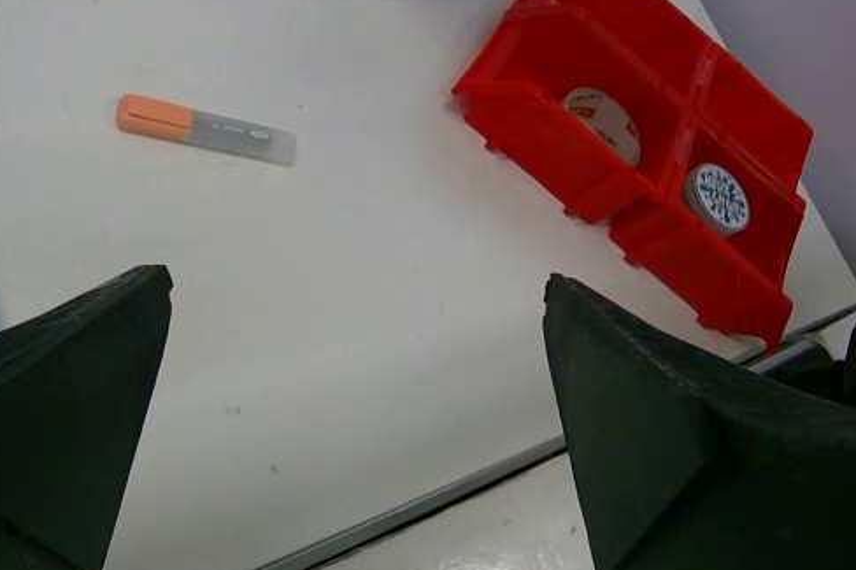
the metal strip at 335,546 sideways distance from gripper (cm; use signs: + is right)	-2.0
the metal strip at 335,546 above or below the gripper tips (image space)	below
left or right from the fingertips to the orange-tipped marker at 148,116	left
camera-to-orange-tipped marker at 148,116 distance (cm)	42.8
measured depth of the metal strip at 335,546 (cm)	38.6
